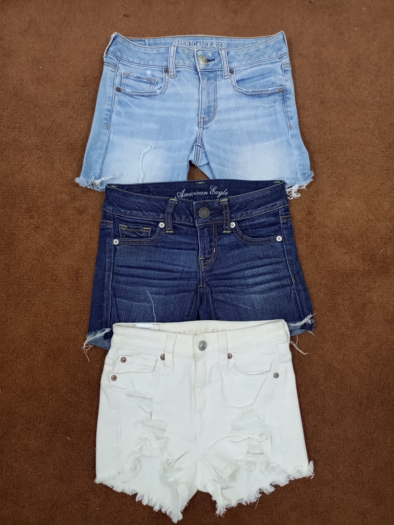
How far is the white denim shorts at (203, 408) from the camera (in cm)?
65.3
